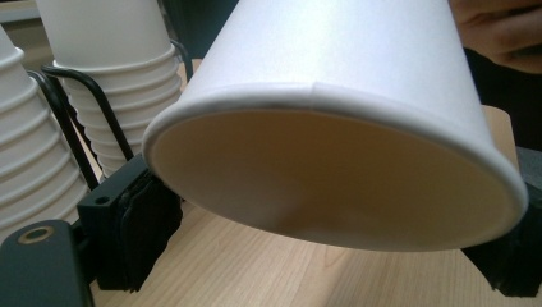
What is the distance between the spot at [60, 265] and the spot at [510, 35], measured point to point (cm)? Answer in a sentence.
Between the spot at [60, 265] and the spot at [510, 35], the distance is 21.0 centimetres.
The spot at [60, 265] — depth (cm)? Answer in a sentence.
The spot at [60, 265] has a depth from the camera of 5.4 centimetres.
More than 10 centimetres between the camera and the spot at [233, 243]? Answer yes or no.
Yes.
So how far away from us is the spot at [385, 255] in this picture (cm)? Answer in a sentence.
The estimated depth of the spot at [385, 255] from the camera is 20.1 centimetres.
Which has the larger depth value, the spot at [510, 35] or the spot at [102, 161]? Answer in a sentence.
Comparing how far the spot at [510, 35] and the spot at [102, 161] are from the camera, the farther is the spot at [102, 161].
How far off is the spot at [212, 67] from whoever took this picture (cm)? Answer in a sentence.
The depth of the spot at [212, 67] is 6.2 centimetres.
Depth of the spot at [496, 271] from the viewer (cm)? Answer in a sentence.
Relative to the camera, the spot at [496, 271] sits at a depth of 7.1 centimetres.
